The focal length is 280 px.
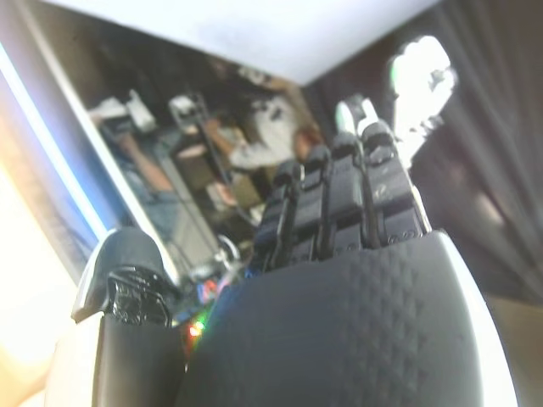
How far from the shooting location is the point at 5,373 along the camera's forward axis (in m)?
0.42
